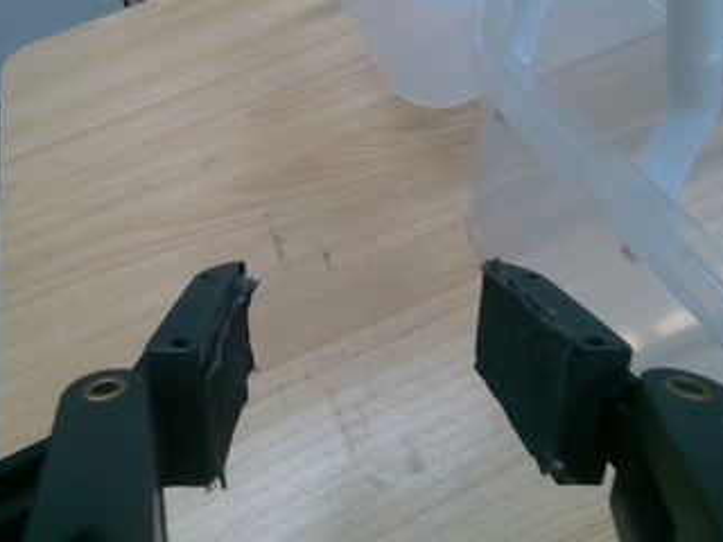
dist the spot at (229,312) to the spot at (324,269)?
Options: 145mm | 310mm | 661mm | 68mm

145mm

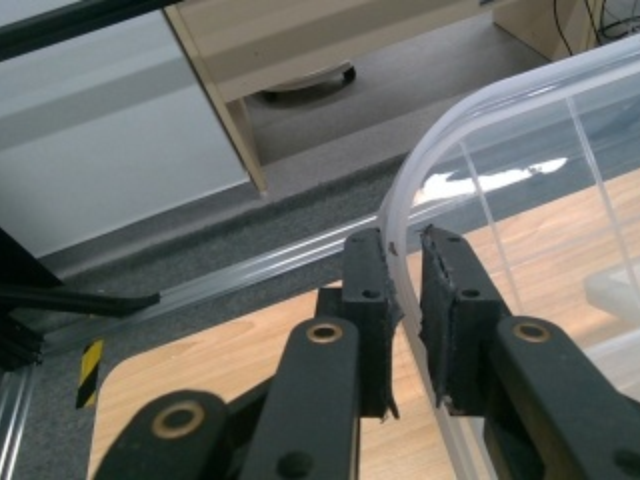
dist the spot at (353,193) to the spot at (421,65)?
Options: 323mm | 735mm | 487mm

735mm

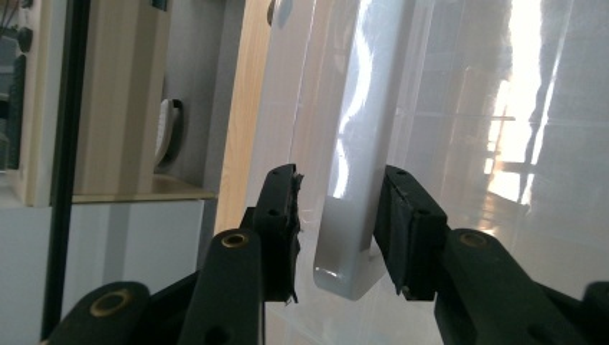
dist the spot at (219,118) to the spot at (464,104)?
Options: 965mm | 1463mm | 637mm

1463mm

